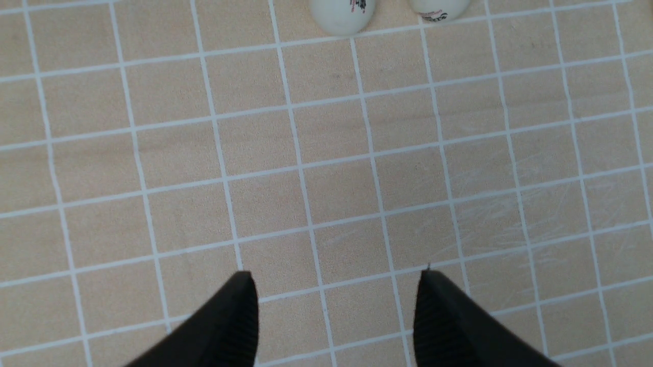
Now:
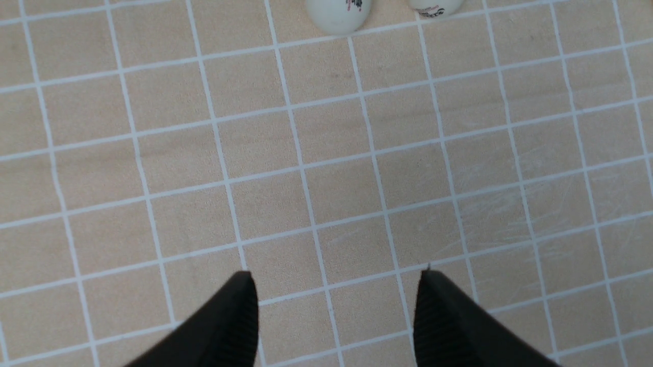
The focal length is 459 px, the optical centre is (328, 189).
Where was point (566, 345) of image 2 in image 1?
[558, 351]
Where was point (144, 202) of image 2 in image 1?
[141, 196]
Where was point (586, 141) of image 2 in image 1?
[584, 149]
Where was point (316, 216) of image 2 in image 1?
[313, 216]
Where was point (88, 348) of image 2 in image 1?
[79, 342]
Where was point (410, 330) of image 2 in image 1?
[405, 331]
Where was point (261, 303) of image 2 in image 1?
[258, 302]
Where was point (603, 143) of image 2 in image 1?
[600, 152]
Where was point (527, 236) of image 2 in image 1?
[522, 242]
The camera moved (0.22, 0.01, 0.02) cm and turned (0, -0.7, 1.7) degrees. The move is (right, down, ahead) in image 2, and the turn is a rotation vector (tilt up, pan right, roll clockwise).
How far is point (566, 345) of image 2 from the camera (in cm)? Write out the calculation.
In image 1: (558, 351)
Lens distortion: small
Without the rotation = (558, 351) rotated by (0, 0.7, -1.7) degrees = (570, 345)
Parallax in x = 570 - 566 = 4 px, too small to triangulate
Depth ≈ 31.5 cm
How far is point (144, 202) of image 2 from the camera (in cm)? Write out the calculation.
In image 1: (141, 196)
Lens distortion: small
Without the rotation = (141, 196) rotated by (0, 0.7, -1.7) degrees = (148, 201)
Parallax in x = 148 - 144 = 4 px, too small to triangulate
Depth ≈ 28.2 cm
